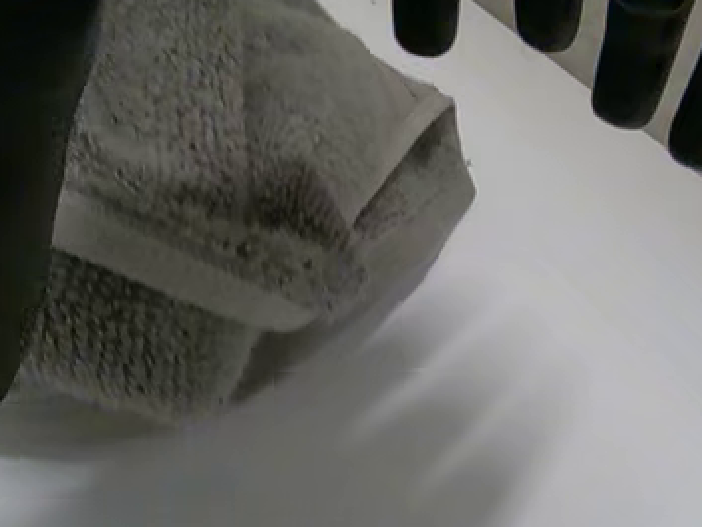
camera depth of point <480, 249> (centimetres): 43
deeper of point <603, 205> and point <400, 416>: point <603, 205>
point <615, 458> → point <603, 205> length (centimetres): 21
